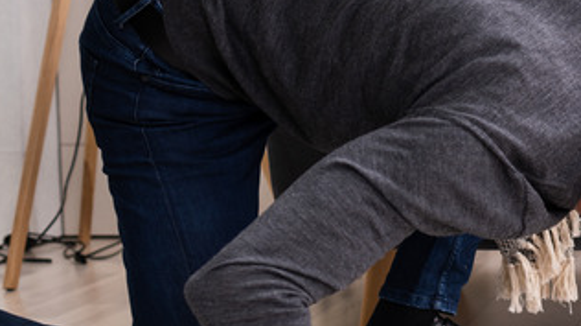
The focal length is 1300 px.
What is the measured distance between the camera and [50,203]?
12.5 feet

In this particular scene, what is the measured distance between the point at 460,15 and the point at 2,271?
2.30 m

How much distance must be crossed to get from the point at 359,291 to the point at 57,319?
2.18 feet

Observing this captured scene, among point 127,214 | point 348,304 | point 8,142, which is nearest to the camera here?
point 127,214

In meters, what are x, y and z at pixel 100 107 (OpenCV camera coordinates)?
(-0.21, -0.06, 1.52)

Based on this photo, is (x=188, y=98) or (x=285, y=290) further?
(x=188, y=98)

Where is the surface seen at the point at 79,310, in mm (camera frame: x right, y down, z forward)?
(-421, 298, 2694)

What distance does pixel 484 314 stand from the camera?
2537 millimetres

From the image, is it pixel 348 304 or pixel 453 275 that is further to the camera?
pixel 348 304

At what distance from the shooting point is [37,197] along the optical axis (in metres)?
3.78

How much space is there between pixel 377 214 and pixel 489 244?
111cm

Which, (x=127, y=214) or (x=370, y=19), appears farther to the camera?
(x=127, y=214)

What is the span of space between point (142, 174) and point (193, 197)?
0.06 m

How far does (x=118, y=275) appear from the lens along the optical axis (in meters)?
3.13

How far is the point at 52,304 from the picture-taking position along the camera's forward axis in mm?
2778

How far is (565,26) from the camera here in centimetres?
119

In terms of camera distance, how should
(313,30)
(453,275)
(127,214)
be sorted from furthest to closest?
(453,275) → (127,214) → (313,30)

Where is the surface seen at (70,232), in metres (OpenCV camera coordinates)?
(-0.63, 0.20, 3.86)

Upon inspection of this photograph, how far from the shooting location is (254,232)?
111cm

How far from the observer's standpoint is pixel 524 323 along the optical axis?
2.43 metres

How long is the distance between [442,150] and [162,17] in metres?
0.45

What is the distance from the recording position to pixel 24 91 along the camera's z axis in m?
3.66

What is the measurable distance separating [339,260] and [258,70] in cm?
32
